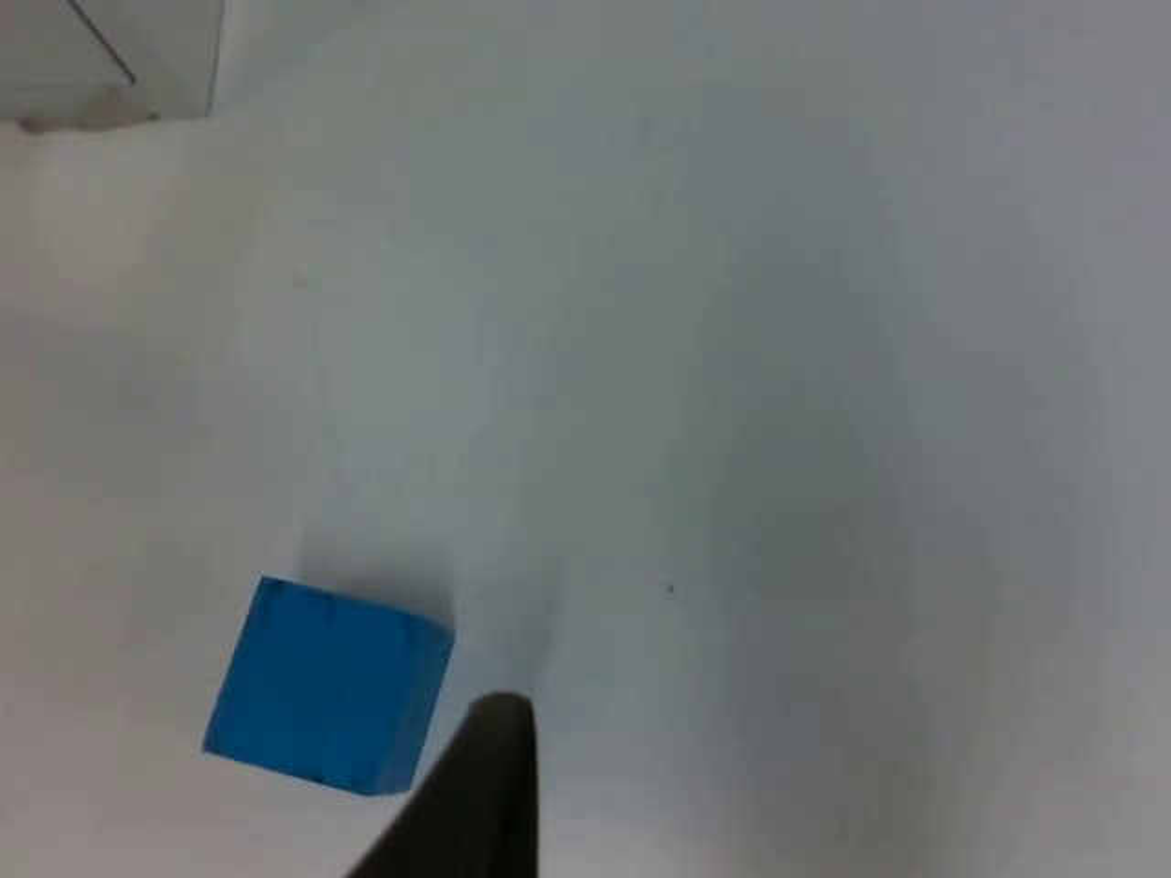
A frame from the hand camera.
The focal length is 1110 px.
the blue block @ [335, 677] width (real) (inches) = 2
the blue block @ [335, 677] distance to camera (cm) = 30
